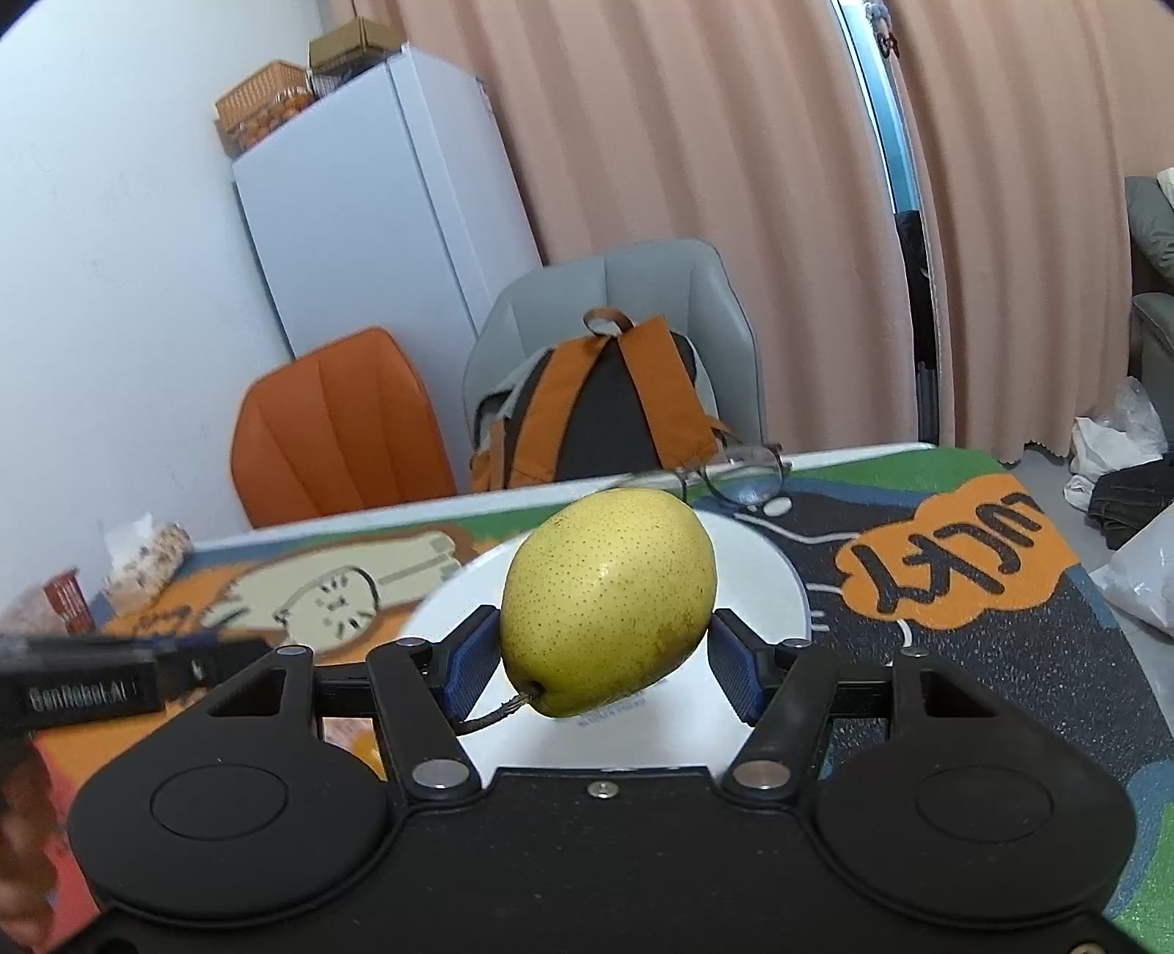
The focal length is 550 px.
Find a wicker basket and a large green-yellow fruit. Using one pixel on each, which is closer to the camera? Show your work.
Wicker basket: at (275, 94), depth ≈ 82.7 cm
Large green-yellow fruit: at (609, 597), depth ≈ 11.8 cm
Compare the depths: 11.8 < 82.7
Closer: large green-yellow fruit
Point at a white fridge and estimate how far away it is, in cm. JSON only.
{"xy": [381, 207], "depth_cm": 94.2}
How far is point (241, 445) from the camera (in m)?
0.965
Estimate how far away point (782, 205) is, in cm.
121.6
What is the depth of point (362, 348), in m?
1.028
